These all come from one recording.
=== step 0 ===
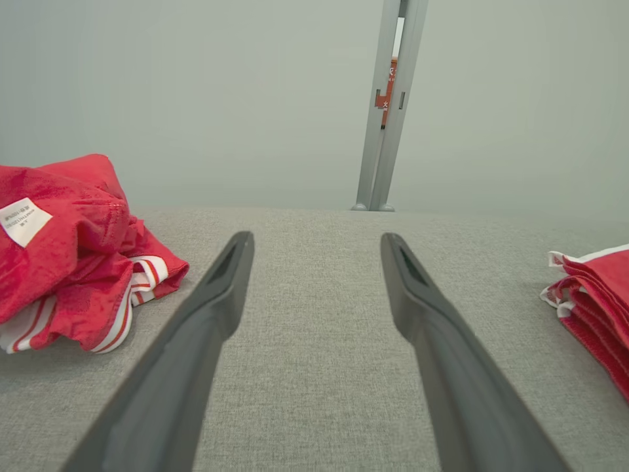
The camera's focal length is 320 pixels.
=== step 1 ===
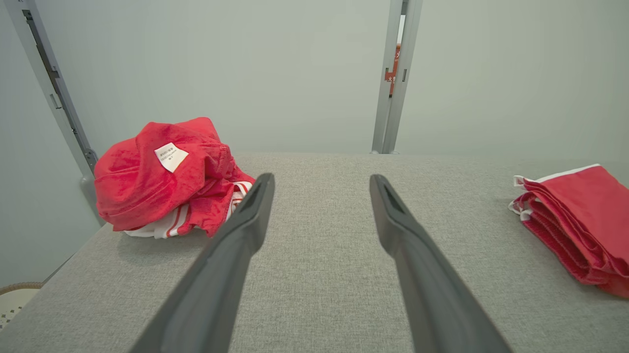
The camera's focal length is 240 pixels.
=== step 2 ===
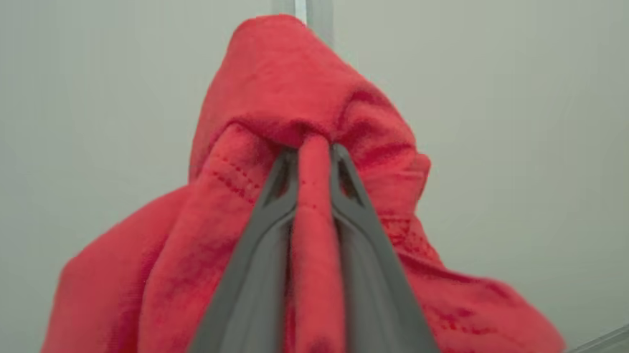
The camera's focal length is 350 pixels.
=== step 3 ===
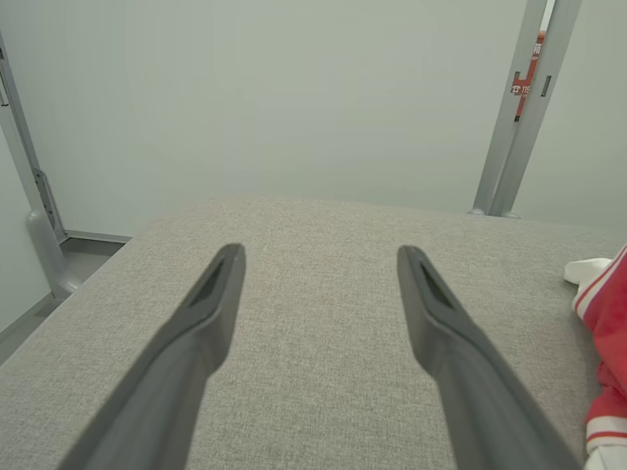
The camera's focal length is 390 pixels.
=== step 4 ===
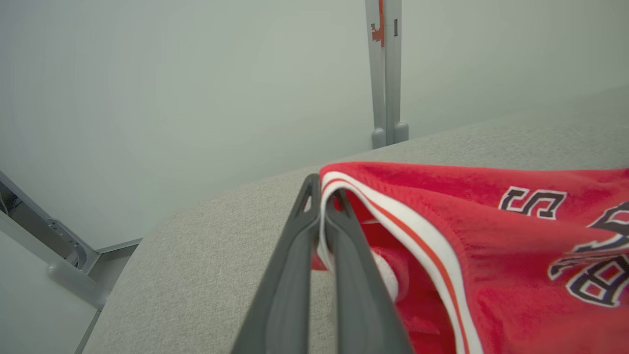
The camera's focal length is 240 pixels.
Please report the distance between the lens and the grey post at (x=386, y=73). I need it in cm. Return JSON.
{"estimate_cm": 59.3}
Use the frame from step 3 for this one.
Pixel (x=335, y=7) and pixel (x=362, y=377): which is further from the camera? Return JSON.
{"estimate": "pixel (x=335, y=7)"}
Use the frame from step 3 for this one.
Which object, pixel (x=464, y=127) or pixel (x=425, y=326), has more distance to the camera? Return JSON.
{"estimate": "pixel (x=464, y=127)"}
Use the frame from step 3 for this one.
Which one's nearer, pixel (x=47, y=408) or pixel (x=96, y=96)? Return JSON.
{"estimate": "pixel (x=47, y=408)"}
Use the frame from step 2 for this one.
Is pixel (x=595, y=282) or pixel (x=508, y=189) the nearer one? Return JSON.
{"estimate": "pixel (x=508, y=189)"}
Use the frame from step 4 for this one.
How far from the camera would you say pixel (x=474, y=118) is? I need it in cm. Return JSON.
{"estimate_cm": 70.2}
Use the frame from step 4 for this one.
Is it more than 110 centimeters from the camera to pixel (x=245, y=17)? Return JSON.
{"estimate": false}
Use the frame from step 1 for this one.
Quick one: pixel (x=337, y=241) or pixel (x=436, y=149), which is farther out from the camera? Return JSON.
{"estimate": "pixel (x=436, y=149)"}
